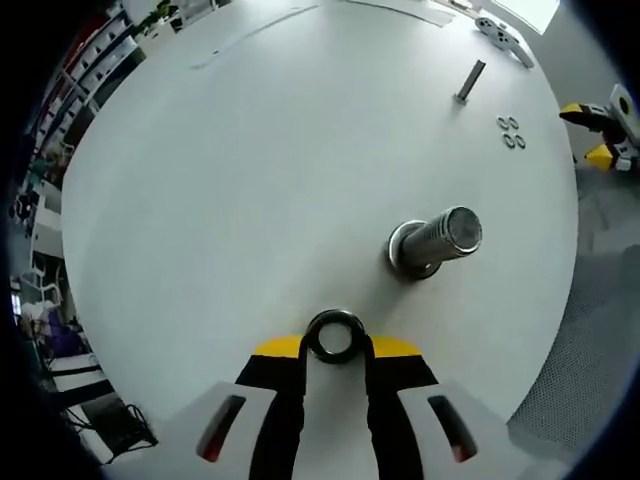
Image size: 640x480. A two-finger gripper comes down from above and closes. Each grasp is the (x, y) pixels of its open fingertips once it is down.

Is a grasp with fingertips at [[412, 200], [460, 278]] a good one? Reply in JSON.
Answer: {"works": true}

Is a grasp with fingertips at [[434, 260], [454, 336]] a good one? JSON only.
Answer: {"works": false, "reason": "finger_hits_object"}

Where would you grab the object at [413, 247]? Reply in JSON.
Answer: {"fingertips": [[416, 205], [446, 283]]}

